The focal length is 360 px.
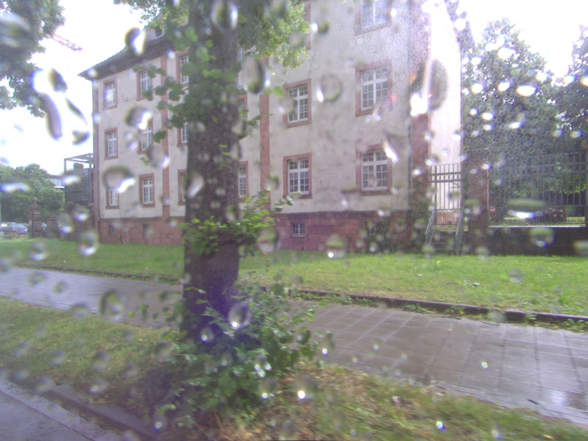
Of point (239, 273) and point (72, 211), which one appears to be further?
point (72, 211)

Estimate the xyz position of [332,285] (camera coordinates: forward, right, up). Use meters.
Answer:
(6.88, 0.73, -1.20)

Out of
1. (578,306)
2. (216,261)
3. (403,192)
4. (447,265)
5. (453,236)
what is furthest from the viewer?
(403,192)

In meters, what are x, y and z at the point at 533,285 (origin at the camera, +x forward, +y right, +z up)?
(6.28, 4.21, -1.10)

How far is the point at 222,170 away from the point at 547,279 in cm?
671

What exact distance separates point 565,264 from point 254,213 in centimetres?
875

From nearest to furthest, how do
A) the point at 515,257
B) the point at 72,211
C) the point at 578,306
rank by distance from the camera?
the point at 578,306 < the point at 515,257 < the point at 72,211

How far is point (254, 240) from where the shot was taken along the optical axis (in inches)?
126

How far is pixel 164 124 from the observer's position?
303cm

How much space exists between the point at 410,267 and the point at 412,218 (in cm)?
604

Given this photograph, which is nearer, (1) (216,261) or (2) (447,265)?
(1) (216,261)

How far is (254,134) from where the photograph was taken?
3240mm

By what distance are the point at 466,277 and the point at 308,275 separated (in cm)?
333

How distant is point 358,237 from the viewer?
15.5 meters

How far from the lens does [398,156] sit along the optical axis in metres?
14.7

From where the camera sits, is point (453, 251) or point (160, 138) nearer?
point (160, 138)

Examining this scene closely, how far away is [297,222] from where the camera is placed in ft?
56.5

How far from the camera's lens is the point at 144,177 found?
2344 cm

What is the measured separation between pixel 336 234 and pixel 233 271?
43.0 ft

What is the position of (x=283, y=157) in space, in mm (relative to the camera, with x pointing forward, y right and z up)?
(17579, -496, 2918)

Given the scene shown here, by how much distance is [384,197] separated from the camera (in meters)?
14.9

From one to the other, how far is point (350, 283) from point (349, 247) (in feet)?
28.7

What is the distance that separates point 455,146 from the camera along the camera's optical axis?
64.9 ft
